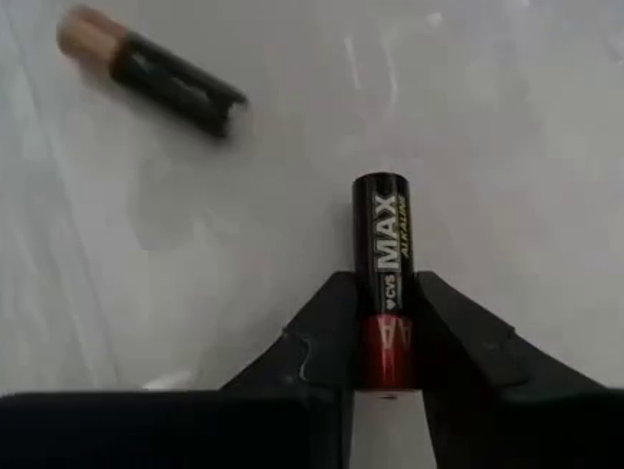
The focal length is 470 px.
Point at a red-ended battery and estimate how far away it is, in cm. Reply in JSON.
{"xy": [384, 272], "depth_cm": 9.5}
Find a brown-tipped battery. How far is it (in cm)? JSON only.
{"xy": [109, 49], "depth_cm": 11.9}
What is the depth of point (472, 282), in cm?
12.5
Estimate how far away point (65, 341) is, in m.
0.108
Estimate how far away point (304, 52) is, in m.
0.142
